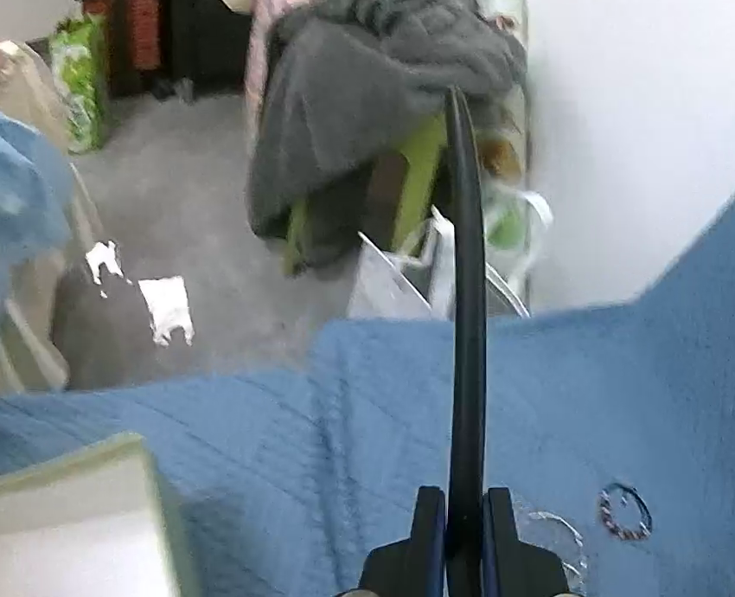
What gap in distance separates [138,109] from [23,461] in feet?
4.525

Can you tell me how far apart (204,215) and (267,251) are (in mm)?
199

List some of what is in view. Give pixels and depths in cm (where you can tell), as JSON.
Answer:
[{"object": "clear bracelet", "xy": [559, 532]}, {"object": "thin black headband", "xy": [469, 281], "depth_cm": 10.6}, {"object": "dark beaded bracelet", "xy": [625, 512]}]

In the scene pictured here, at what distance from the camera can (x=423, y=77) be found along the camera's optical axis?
26.01 inches

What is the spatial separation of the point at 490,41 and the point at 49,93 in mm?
679

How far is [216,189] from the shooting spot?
4.091ft

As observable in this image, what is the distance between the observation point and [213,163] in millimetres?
1311

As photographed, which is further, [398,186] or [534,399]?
[398,186]

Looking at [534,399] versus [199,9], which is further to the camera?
[199,9]

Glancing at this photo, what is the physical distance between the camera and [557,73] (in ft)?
2.714

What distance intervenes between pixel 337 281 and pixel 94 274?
0.529 m

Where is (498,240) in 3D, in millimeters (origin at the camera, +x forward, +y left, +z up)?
(907, -225, 104)

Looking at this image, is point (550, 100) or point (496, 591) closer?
point (496, 591)

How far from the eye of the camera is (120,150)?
1325 mm

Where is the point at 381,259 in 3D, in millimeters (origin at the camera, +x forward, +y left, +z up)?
(732, -19, 53)

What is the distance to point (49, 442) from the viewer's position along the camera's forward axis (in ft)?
1.215

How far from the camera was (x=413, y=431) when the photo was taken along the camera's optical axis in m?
0.417

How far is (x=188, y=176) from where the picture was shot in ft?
4.179
